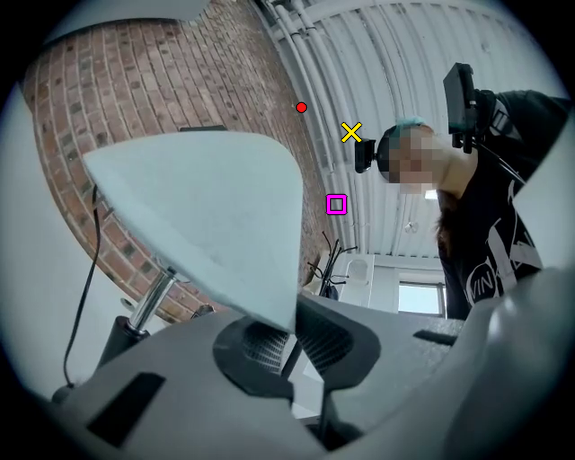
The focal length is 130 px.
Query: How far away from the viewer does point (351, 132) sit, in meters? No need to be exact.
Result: 1.1 m.
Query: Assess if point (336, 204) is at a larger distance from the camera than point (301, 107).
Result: Yes.
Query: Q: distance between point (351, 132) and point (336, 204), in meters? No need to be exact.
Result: 0.9 m.
